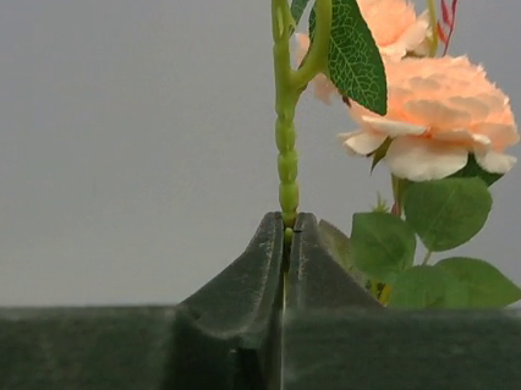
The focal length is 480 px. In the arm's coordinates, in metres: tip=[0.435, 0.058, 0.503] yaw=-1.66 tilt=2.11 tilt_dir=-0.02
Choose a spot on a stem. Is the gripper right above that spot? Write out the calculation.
Stem: pixel (434, 38)
Going straight down, the gripper lands at: (291, 226)
Gap right in the picture: about 0.062 m
Gap up in the picture: about 0.114 m
Picture right, in the arm's axes = (cos(yaw), sin(yaw)) = (cos(-1.66), sin(-1.66)) = (-0.089, -0.996)
Picture up, in the arm's axes = (-sin(yaw), cos(yaw)) = (0.996, -0.089)
Move = gap right * picture right + gap up * picture up = 0.062 * (-0.089, -0.996) + 0.114 * (0.996, -0.089) = (0.108, -0.072) m
Target = tip + move = (0.435, 0.058) + (0.108, -0.072) = (0.543, -0.014) m
Distance to move = sqrt(0.108^2 + (-0.072)^2) = 0.130 m
Lined up (within 0.02 m)? 0.130 >= 0.02, so no
